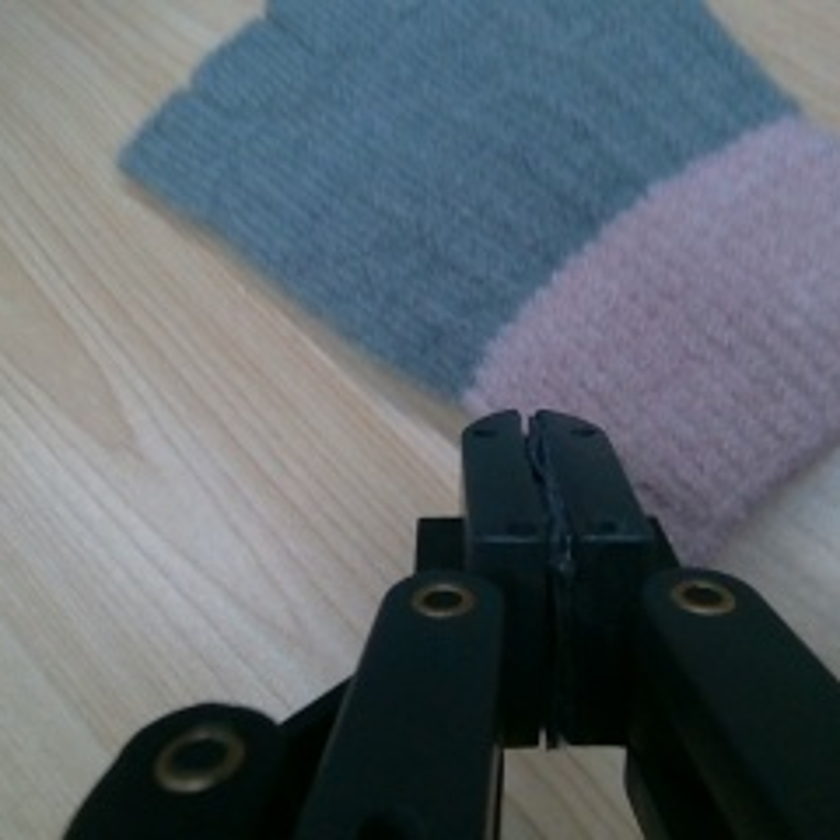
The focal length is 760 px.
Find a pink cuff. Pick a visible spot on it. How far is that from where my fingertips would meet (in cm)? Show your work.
Where the fingertips would meet: at (524, 464), depth ≈ 11.2 cm
Pink cuff: at (754, 351), depth ≈ 12.1 cm
Forward = object depth − fingertip depth = 12.1 − 11.2 = 0.9 cm
Right of the fingertips ≈ 3.7 cm
Down from the fingertips ≈ -1.7 cm
Total distance = √(forward² + right² + down²) = √(0.9² + 3.7² + (-1.7)²) = 4.2 cm
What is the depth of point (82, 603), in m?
0.14
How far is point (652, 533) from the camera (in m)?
0.08
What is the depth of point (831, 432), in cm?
11.7
